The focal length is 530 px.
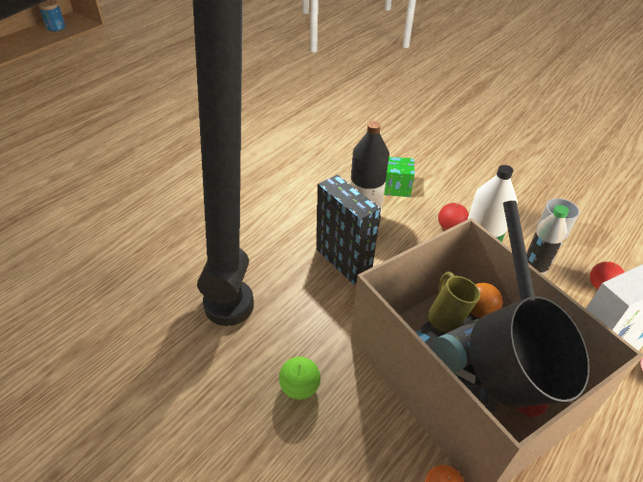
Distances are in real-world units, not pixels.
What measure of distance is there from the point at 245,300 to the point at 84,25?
1762 mm

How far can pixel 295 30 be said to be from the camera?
2.284 m

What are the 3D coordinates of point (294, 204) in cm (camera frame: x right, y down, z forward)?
(-7.8, -10.5, 148.9)

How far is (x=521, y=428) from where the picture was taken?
1040 mm

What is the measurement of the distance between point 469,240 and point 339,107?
34.24 inches

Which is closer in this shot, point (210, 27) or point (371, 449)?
point (210, 27)

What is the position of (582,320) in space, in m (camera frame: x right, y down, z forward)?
(0.475, 0.146, 0.985)

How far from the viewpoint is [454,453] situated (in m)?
0.967

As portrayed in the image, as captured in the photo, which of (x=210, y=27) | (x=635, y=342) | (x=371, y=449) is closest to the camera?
(x=210, y=27)

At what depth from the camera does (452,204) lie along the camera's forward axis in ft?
4.579

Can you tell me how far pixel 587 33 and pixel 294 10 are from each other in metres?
1.270

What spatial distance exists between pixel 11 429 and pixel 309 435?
0.587 m

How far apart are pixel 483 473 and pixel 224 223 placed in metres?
0.633

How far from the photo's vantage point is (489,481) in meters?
0.901

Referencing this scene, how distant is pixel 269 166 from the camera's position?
1.607 m

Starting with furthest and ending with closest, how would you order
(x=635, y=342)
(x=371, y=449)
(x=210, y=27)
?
(x=635, y=342) → (x=371, y=449) → (x=210, y=27)

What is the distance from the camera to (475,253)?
3.822ft

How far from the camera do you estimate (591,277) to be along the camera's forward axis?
1.279 meters

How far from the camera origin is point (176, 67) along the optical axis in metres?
2.038

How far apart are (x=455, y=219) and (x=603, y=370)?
1.674 feet

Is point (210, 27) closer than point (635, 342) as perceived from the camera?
Yes

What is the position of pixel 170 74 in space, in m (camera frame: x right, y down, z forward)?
(-0.581, -0.644, 2.001)
